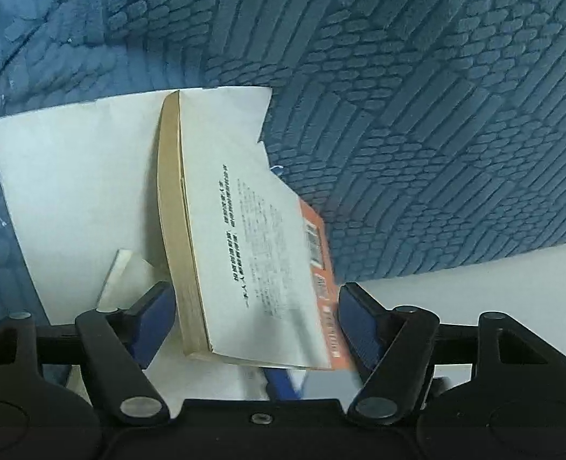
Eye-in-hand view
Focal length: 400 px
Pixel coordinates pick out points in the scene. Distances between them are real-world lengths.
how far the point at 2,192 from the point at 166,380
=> 127 mm
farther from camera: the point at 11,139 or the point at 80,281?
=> the point at 80,281
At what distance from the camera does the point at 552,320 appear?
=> 364 mm
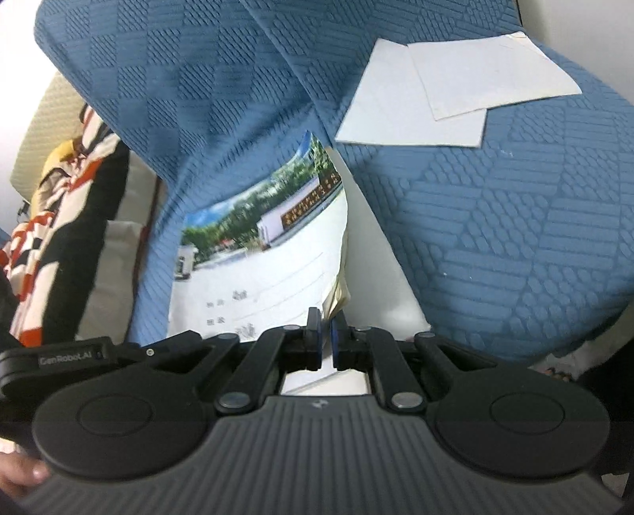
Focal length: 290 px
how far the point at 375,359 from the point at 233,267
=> 207 mm
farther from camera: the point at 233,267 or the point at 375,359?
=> the point at 233,267
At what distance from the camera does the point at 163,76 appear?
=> 370 mm
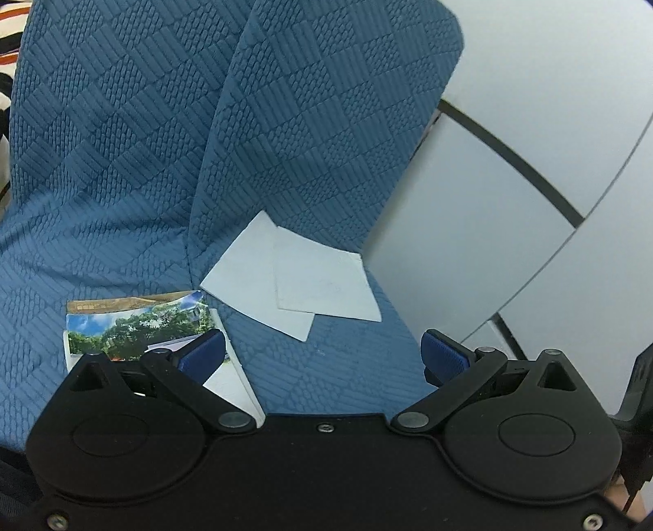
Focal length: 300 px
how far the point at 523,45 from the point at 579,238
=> 368 mm
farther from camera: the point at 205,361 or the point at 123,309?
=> the point at 123,309
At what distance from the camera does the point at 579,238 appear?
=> 366 mm
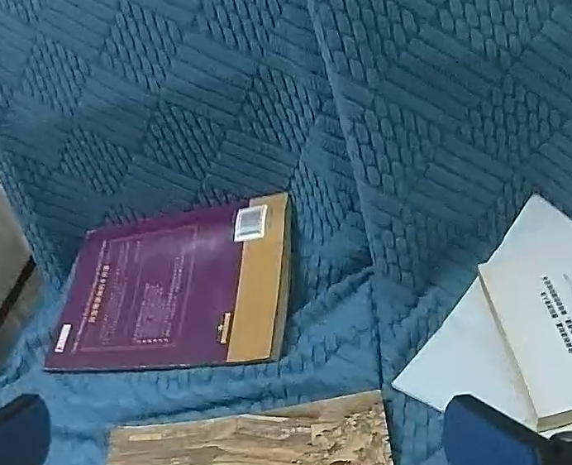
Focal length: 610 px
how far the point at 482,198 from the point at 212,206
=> 232 mm
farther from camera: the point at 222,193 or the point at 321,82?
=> the point at 222,193
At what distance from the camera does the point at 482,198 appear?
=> 436 mm
